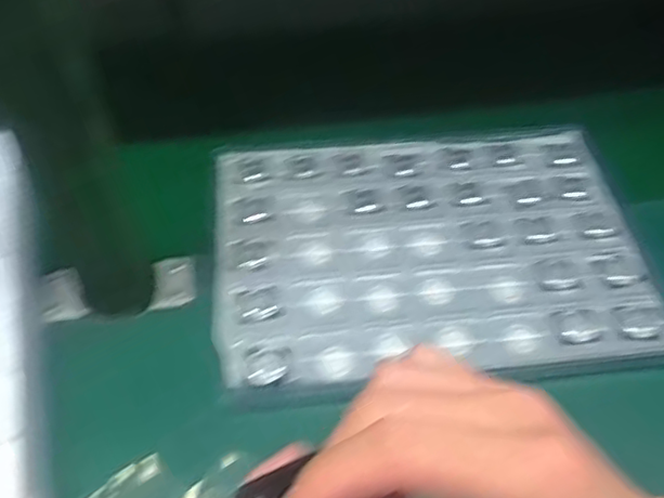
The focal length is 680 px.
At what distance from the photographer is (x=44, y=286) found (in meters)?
0.461

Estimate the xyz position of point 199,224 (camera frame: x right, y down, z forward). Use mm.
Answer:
(-101, -19, 515)

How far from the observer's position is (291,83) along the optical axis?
4.455 feet

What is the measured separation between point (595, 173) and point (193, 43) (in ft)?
3.231

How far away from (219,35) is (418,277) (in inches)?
38.49

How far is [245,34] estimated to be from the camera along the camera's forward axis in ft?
4.295

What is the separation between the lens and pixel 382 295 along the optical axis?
0.481 m

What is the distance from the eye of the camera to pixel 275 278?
0.487 meters

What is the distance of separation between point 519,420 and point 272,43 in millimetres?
1212

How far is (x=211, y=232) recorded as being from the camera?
1.663ft

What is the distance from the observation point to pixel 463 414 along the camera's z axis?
20.1 cm

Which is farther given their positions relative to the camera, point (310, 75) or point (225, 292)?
point (310, 75)

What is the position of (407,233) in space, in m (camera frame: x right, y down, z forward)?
(0.057, -0.012, 0.515)

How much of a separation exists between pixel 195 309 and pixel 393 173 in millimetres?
194

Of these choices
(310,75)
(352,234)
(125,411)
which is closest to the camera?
(125,411)

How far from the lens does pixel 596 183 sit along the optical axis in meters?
0.545

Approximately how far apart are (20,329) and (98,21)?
1.030 metres

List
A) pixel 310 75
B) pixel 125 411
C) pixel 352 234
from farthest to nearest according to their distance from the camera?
1. pixel 310 75
2. pixel 352 234
3. pixel 125 411

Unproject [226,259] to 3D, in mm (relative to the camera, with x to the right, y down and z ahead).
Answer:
(-76, 7, 493)

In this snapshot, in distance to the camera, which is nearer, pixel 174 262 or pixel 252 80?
pixel 174 262

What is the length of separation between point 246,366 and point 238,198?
0.488 feet

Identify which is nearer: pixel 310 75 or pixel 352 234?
pixel 352 234

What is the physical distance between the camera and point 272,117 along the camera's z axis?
1417 millimetres
